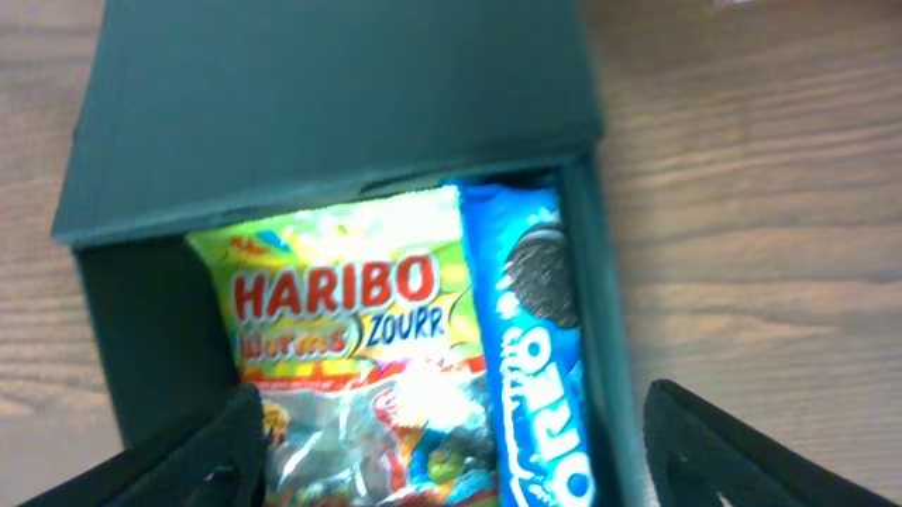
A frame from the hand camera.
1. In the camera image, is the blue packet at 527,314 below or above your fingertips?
Above
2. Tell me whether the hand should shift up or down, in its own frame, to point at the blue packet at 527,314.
down
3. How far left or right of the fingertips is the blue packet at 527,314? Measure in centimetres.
3.1 right
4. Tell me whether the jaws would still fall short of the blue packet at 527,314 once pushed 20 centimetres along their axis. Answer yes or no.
No
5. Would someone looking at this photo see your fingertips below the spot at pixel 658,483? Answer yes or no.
No
